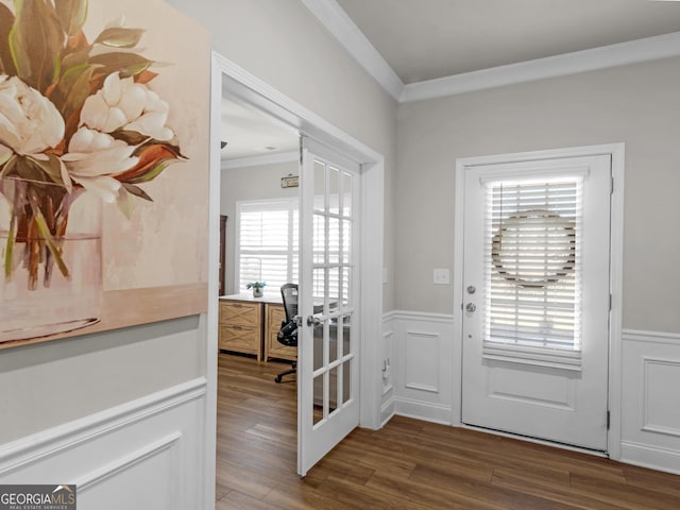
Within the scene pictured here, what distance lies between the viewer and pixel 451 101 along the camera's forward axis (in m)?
3.12

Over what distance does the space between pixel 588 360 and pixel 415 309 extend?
1.22m

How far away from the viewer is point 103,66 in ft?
3.63

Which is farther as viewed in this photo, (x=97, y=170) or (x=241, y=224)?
(x=241, y=224)

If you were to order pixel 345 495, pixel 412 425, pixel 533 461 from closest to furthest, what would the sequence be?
pixel 345 495
pixel 533 461
pixel 412 425

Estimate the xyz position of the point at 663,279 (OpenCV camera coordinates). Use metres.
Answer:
(2.03, 0.16, 2.50)

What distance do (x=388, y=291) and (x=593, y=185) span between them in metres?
1.60

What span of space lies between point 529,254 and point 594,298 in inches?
19.3

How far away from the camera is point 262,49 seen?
1745mm

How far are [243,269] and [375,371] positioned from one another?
324cm

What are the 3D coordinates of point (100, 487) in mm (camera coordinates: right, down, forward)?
(-698, 676, 1161)

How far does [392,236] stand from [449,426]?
60.4 inches

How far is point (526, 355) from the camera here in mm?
2848

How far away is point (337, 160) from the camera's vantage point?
2.65 m

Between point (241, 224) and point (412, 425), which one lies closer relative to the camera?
point (412, 425)

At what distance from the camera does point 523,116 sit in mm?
2879

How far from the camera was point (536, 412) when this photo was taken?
2.84 meters

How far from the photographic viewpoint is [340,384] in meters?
2.73

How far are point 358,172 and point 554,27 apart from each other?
4.86 ft

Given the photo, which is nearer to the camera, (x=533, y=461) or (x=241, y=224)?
(x=533, y=461)

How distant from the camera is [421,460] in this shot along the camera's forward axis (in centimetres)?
252

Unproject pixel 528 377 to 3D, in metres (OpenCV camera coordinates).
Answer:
(1.36, 0.88, 2.87)

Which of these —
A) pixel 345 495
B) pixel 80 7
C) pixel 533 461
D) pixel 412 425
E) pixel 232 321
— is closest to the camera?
pixel 80 7
